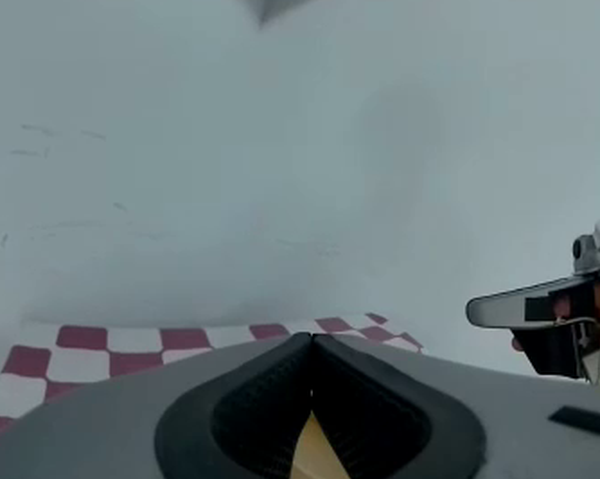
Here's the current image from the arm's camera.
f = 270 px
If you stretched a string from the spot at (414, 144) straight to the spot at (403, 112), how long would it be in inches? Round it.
4 in
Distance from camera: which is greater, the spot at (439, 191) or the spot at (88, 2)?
the spot at (439, 191)
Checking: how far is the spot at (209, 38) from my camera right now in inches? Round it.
22 in
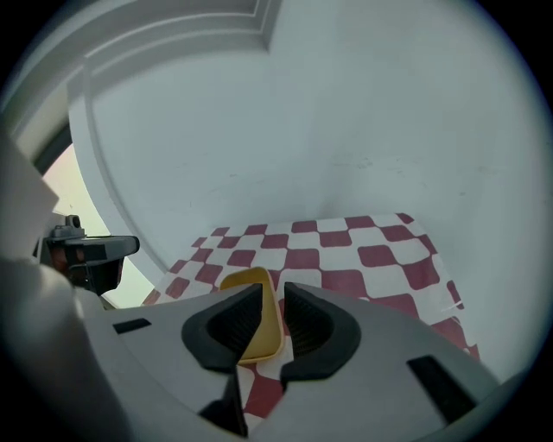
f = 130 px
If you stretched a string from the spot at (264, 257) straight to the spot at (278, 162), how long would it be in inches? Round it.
18 in
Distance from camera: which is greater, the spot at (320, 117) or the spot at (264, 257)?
the spot at (320, 117)
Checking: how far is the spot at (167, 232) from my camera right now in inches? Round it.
20 in
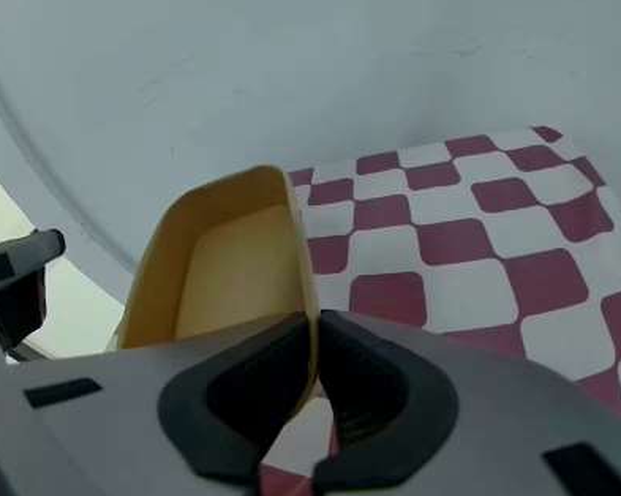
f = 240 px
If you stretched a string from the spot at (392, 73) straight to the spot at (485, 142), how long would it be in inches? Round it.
13 in
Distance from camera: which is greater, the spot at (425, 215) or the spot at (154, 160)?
the spot at (154, 160)
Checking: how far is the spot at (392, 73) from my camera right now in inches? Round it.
19 in
